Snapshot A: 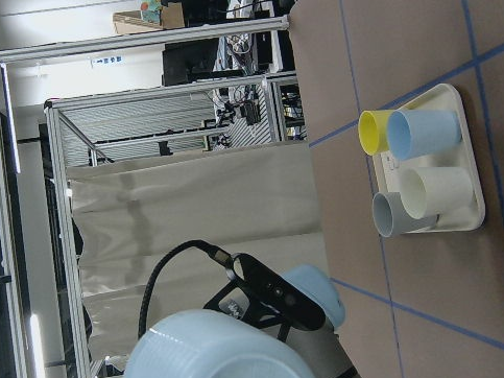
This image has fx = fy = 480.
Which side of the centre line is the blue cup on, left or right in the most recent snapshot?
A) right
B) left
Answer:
A
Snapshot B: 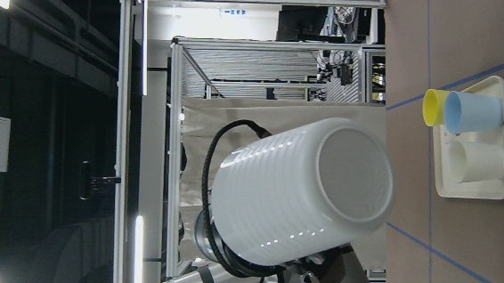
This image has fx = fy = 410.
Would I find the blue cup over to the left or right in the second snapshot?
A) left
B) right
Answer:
B
